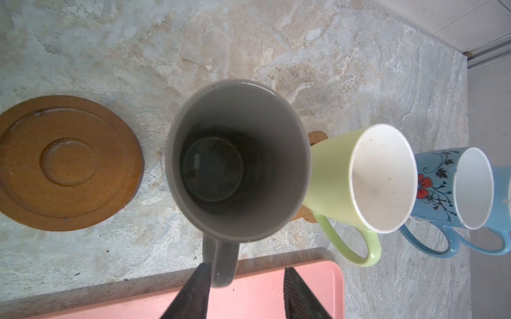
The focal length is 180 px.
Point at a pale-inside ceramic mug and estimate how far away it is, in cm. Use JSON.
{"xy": [455, 193], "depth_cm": 19.8}
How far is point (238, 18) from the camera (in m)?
0.228
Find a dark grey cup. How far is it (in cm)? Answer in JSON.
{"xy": [221, 177], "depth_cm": 20.1}
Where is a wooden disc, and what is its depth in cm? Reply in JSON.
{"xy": [71, 160], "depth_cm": 15.8}
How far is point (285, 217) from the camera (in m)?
0.100
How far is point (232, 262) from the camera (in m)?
0.106
